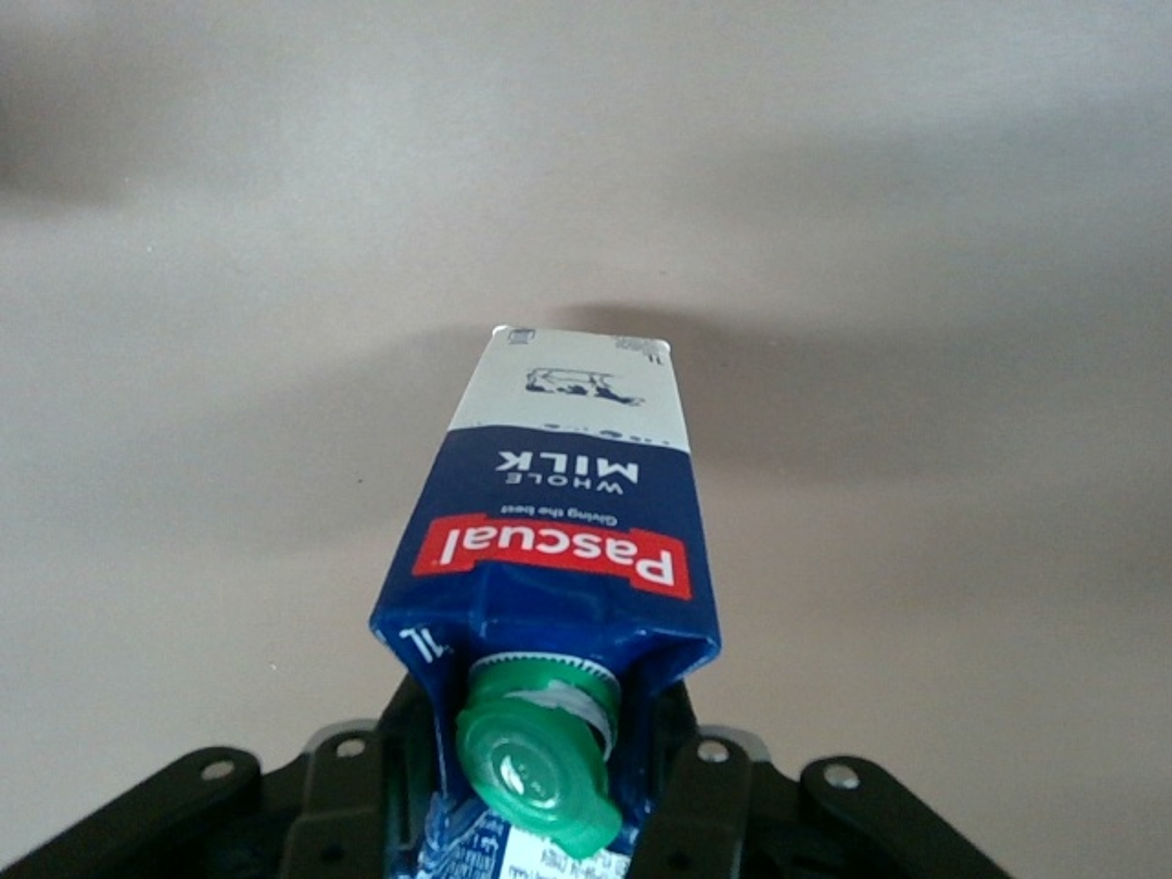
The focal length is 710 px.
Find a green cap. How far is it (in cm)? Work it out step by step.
Position in the image: (531, 718)
Edge pixels: (535, 655), (540, 836)
Span in the image = √((540 − 535)² + (836 − 655)²) = 181 px
Physical span ≈ 3.3 cm
Distance from the camera = focal length × physical span / span in the image = 710 × 3.3 / 181 = 12.9 cm
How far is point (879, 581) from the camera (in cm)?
42.1
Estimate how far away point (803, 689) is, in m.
0.454
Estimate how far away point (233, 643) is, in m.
0.462
